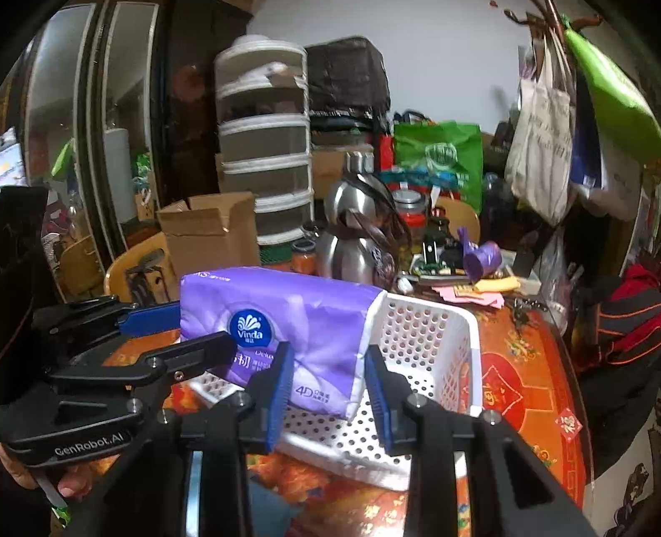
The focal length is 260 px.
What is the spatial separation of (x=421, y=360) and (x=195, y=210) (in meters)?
0.495

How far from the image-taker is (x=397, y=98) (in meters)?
1.075

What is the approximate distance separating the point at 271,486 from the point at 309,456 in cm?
9.2

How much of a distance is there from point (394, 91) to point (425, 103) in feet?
0.543

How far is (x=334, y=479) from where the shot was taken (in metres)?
0.213

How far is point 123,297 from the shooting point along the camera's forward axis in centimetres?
49.7

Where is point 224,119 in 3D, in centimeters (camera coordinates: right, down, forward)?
(-27.8, -40.1, 55.5)

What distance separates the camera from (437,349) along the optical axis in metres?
0.308

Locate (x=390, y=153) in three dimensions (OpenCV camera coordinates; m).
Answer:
(0.266, -0.509, 1.033)

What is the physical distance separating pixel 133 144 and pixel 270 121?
1.998m

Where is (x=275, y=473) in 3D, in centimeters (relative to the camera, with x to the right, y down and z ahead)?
(-6.2, 23.2, 21.8)

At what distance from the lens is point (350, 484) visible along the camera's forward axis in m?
0.206

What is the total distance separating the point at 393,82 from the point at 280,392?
1.434 metres

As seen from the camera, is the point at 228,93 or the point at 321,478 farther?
the point at 228,93

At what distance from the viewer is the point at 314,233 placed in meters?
0.611

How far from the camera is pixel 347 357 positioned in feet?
0.364

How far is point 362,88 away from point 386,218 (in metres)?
0.734

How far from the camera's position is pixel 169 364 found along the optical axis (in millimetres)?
94

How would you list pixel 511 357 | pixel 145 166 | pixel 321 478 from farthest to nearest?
1. pixel 145 166
2. pixel 511 357
3. pixel 321 478

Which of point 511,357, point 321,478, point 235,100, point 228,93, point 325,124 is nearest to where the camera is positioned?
point 321,478

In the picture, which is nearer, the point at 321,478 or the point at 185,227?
the point at 321,478

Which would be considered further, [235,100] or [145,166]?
[145,166]

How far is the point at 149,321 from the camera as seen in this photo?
0.423 ft
